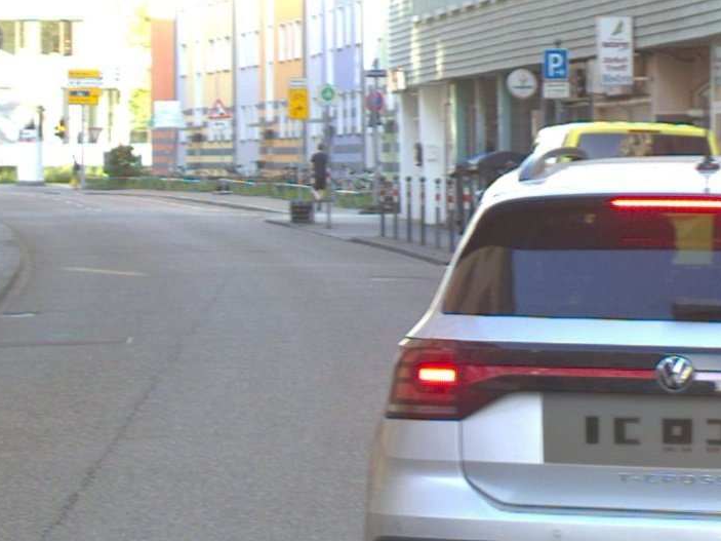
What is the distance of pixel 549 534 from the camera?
877cm

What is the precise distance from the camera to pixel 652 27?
5088 cm

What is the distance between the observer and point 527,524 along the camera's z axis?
884 cm

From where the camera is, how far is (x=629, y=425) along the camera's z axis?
8.81 meters

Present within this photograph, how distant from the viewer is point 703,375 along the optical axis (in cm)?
851
